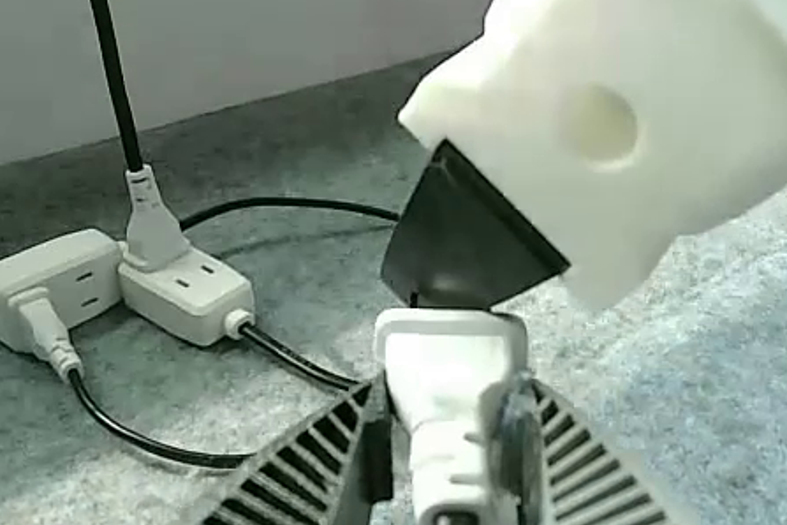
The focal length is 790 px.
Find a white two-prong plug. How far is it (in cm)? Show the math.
Location: (448, 360)
Edge pixels: (445, 311), (485, 507)
Span in the image = sqrt((485 - 445)^2 + (507 - 311)^2) = 200 px
True span ≈ 3.2 cm
Depth = focal length * true span / span in the image = 790 * 3.2 / 200 = 12.6 cm
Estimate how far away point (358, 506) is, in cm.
11.2
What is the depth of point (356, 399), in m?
0.125
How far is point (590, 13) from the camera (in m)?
0.088
